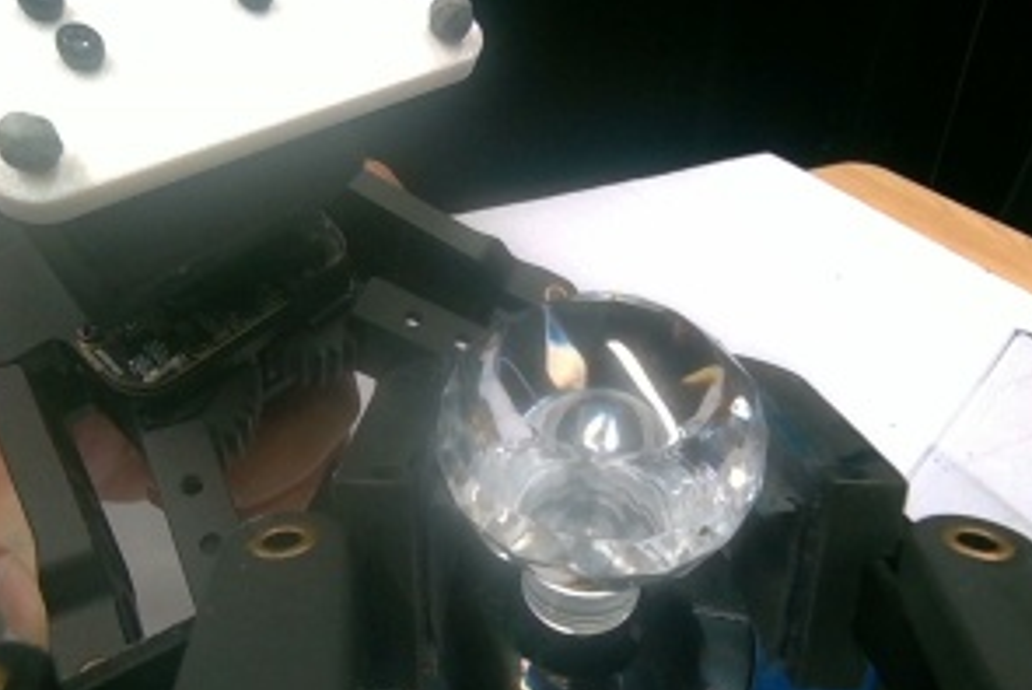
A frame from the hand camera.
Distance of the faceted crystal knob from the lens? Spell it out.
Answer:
Three inches
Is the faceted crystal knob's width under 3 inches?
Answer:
Yes
